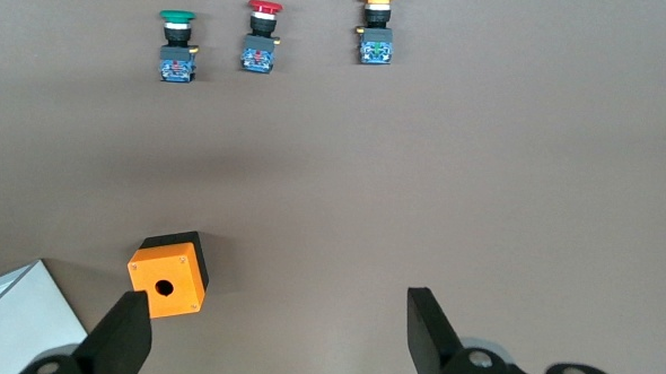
(1) Which horizontal and vertical shift centers the end effector on the red-capped button at (x=263, y=6)? Report lengths in inches. Use a full sentence.
Solution: To aim the arm at the red-capped button at (x=263, y=6), jog it 1.3 in to the left and 6.5 in up.
(2) In the direction the gripper is pointing, how far off is the red-capped button at (x=263, y=6)? Report lengths in inches. Use a full sentence.
Solution: Moving straight along its axis, the tool tip reaches the level of the red-capped button at (x=263, y=6) after 12.9 in.
